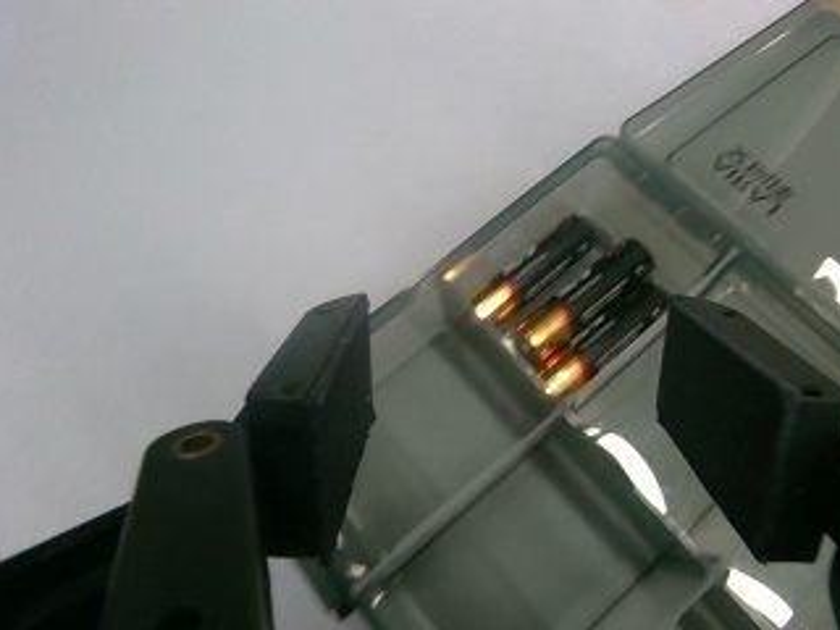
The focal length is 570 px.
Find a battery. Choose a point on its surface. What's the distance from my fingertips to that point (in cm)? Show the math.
Where the fingertips would meet: at (508, 347), depth ≈ 11.2 cm
Battery: at (515, 284), depth ≈ 18.0 cm
Ahead = object depth − fingertip depth = 18.0 − 11.2 = 6.8 cm
Right of the fingertips ≈ 0.8 cm
Down from the fingertips ≈ -1.6 cm
Straight-line distance = √(ahead² + right² + down²) = √(6.8² + 0.8² + (-1.6)²) = 7.0 cm
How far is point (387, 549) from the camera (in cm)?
16.6
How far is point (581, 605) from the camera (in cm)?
15.8
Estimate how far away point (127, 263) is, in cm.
20.2
